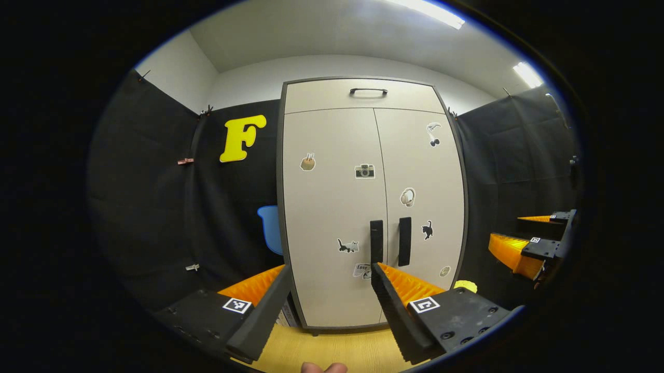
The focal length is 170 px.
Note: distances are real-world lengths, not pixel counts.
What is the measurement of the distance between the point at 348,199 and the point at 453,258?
0.398 m

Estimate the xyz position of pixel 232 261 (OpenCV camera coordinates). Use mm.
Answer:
(-579, 488, 764)

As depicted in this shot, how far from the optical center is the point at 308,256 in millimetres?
391

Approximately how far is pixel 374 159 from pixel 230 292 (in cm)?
40.8

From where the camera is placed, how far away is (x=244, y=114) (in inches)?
33.52

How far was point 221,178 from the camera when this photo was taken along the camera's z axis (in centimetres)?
79.4

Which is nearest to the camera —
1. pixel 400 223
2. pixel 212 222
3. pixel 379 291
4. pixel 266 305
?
pixel 266 305

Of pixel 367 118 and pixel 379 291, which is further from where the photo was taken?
pixel 367 118

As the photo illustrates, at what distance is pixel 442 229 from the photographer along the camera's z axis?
37.6cm

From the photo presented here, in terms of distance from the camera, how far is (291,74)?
3.173ft

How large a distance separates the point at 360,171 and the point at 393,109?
0.247 meters

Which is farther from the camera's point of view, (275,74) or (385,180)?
(275,74)

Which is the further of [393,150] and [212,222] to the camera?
[212,222]

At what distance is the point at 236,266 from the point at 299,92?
1.030 metres

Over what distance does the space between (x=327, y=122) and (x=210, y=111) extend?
101.6 centimetres

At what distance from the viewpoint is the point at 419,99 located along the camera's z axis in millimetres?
418

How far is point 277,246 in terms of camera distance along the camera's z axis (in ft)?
2.652

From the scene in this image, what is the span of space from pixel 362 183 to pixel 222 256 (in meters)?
0.928

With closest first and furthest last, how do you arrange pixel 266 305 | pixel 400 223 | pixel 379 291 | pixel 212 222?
pixel 266 305 → pixel 379 291 → pixel 400 223 → pixel 212 222

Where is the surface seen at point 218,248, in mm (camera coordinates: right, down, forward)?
(-660, 397, 753)

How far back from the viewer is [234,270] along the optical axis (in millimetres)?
760

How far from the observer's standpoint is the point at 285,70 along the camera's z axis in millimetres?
966

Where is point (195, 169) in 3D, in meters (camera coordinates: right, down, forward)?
(-0.815, -0.136, 0.750)
